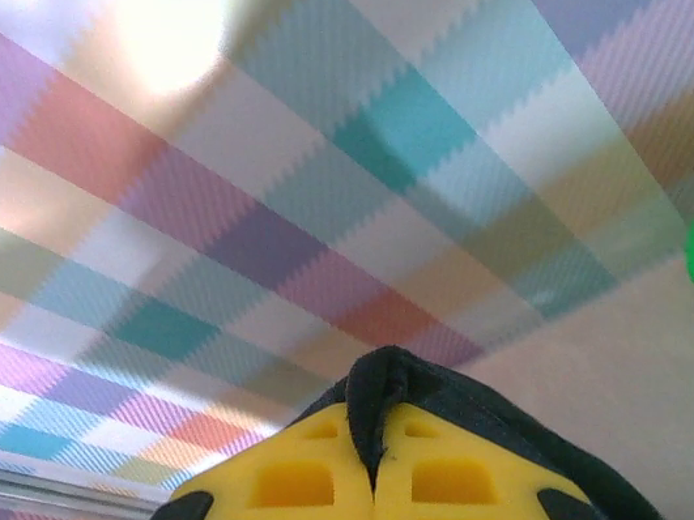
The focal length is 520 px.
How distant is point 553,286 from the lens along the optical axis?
0.554 meters

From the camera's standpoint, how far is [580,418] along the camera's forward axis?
1.642ft

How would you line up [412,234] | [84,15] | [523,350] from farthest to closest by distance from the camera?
[523,350], [412,234], [84,15]

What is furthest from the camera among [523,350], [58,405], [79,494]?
[79,494]

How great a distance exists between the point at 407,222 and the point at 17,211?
1.119 ft

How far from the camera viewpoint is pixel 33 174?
0.419 m

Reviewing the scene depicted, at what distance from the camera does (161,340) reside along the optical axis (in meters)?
0.591

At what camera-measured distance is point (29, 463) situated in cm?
79.7

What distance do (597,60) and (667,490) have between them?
1.162 feet

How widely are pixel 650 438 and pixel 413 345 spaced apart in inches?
10.29

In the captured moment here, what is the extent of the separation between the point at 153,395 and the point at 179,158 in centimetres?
38.1

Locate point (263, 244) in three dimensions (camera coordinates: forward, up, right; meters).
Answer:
(0.490, 0.015, -0.079)

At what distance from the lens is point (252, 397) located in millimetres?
690

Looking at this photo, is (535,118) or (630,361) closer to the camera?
(535,118)

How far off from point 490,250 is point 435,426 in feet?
1.480

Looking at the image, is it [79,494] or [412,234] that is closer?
[412,234]

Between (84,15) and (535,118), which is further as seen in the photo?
(535,118)

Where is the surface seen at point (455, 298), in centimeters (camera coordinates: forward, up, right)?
(56.1, -4.2, 11.9)

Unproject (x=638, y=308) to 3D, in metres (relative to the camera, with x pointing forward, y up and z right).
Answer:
(0.510, -0.050, 0.296)

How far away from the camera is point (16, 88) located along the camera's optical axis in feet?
1.199

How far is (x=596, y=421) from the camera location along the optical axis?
0.489 metres

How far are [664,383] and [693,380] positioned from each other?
2.3 cm

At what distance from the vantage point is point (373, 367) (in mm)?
90
